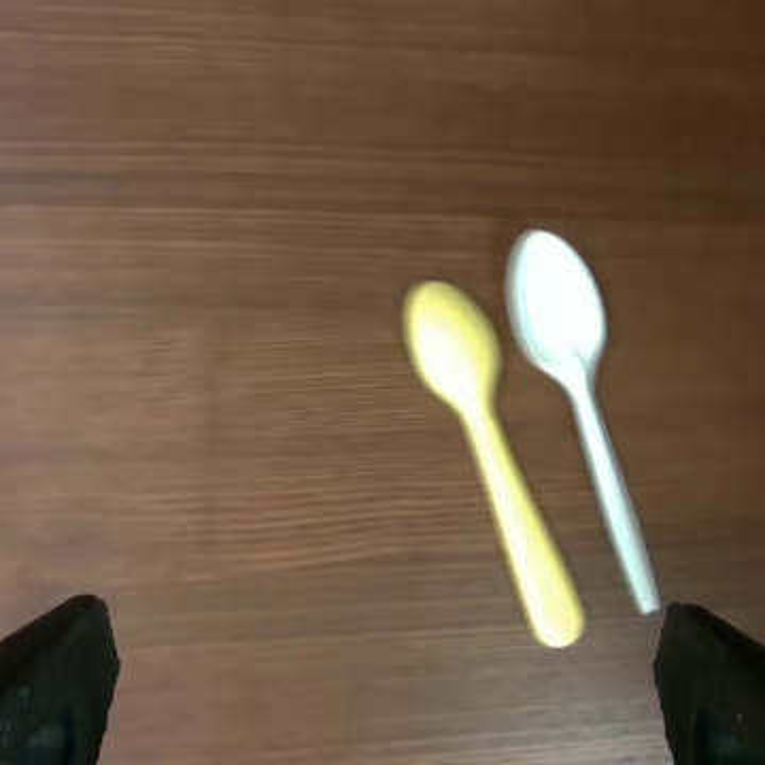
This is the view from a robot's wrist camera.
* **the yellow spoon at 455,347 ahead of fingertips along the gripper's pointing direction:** 187 mm
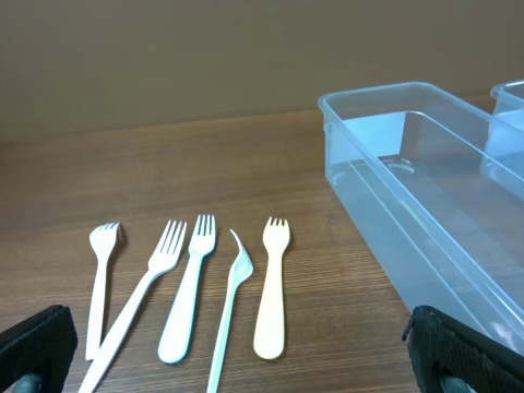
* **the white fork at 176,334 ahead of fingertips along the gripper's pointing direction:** 128 mm
